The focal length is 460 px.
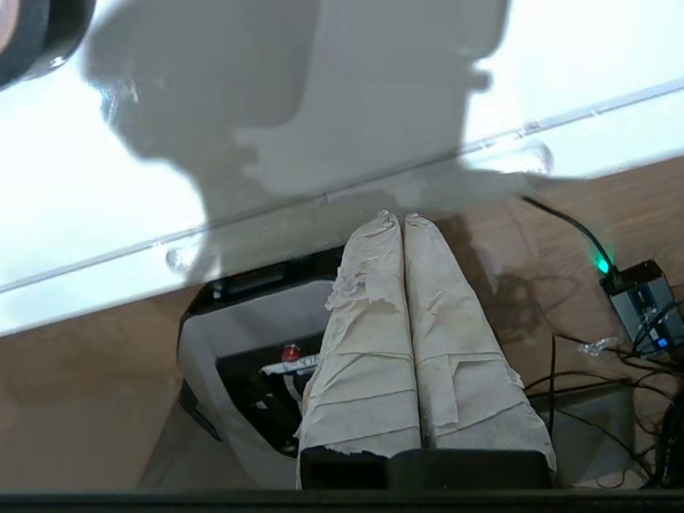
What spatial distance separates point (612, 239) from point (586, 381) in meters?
0.386

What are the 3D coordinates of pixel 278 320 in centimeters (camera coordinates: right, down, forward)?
(-8.9, 9.1, 65.8)

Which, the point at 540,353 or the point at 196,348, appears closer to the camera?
the point at 196,348

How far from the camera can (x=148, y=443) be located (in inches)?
41.39

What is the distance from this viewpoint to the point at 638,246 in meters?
0.795

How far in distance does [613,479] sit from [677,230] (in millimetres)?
709

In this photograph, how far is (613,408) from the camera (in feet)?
3.340

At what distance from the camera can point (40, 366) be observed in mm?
1207

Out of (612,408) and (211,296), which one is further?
(612,408)

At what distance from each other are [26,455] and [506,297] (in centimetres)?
121.5

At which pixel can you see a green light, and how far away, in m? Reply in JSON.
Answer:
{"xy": [603, 266], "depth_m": 0.833}

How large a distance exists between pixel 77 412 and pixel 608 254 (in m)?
1.305

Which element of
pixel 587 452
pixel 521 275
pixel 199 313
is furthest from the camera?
pixel 587 452

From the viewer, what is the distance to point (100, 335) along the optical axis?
1113 mm

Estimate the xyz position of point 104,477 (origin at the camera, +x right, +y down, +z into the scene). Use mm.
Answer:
(-524, 488, 1022)

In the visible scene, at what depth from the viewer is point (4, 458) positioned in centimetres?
117.4

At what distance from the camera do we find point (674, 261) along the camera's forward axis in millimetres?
808

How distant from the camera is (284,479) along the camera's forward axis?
2.992 feet
